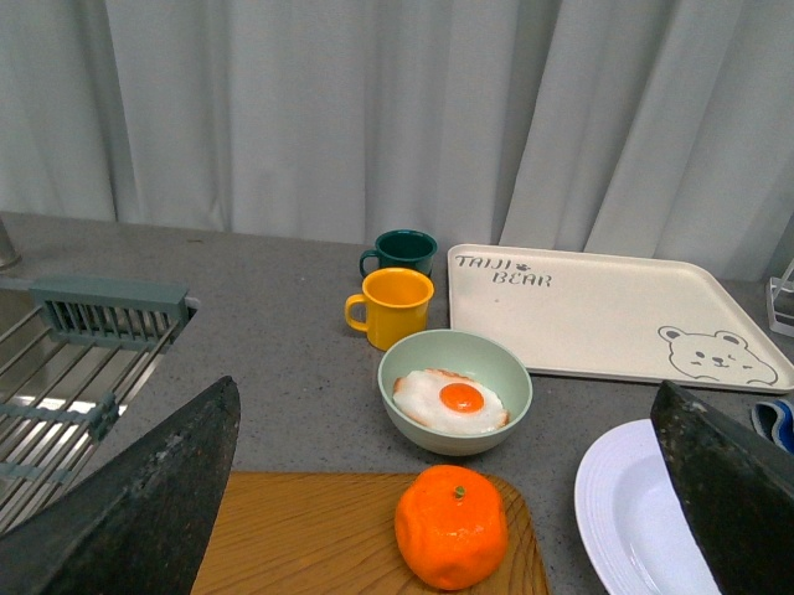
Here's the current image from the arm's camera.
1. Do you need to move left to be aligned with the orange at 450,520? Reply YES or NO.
NO
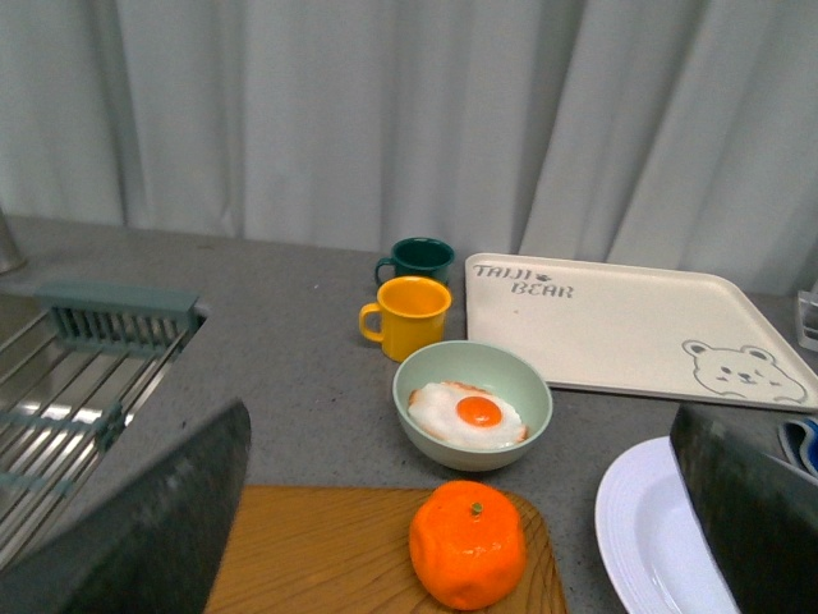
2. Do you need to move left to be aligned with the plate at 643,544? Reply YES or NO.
NO
